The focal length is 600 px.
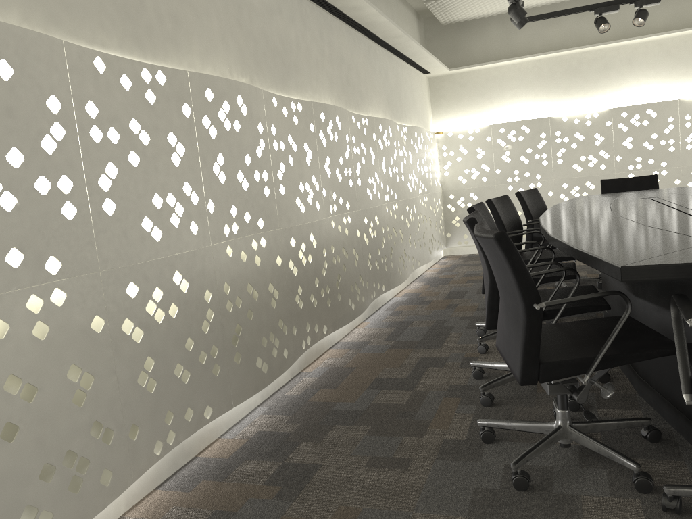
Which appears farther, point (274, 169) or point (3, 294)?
point (274, 169)

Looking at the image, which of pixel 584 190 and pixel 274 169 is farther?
pixel 584 190

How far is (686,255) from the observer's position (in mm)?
1531

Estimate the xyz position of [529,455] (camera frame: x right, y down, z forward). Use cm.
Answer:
(54, 58, 178)

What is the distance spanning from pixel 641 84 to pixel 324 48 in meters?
3.91

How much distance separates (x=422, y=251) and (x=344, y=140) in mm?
2128

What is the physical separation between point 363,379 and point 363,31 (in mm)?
2687

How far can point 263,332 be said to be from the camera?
103 inches

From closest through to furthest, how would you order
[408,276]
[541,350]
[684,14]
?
[541,350] → [408,276] → [684,14]

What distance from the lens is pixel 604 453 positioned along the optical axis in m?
1.76

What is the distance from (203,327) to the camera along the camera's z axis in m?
2.31

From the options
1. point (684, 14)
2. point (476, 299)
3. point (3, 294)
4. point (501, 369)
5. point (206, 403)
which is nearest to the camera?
point (3, 294)

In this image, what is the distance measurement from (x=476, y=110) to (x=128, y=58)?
5.19 meters

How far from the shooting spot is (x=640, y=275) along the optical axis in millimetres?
1472

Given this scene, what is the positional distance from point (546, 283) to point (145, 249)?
1.94 m

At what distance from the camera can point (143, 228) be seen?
75.1 inches

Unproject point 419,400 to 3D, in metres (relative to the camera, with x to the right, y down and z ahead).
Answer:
(0.31, 0.59, 2.52)

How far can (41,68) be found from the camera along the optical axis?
5.16 ft

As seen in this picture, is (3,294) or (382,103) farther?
(382,103)

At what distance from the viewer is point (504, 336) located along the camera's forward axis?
190 centimetres

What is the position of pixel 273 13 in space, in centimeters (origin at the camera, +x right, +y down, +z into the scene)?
(-37, -126, 307)

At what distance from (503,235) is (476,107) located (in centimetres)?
530

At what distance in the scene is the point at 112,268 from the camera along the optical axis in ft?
5.83
